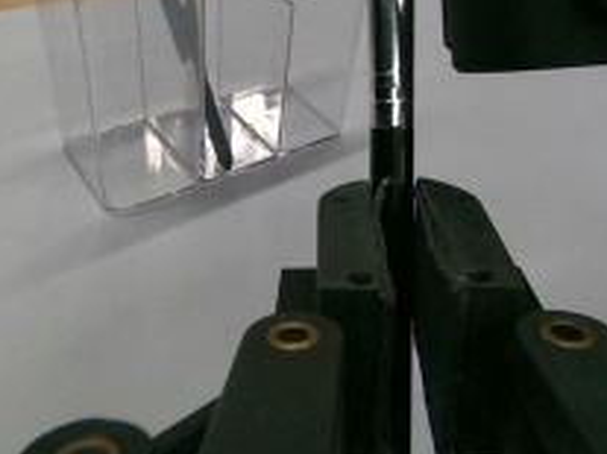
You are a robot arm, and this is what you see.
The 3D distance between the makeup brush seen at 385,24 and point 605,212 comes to ten inches.
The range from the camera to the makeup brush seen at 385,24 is three inches.
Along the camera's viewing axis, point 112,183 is ten inches out.
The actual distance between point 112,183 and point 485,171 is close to seven inches.
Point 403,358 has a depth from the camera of four inches.
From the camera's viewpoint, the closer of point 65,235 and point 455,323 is point 455,323.
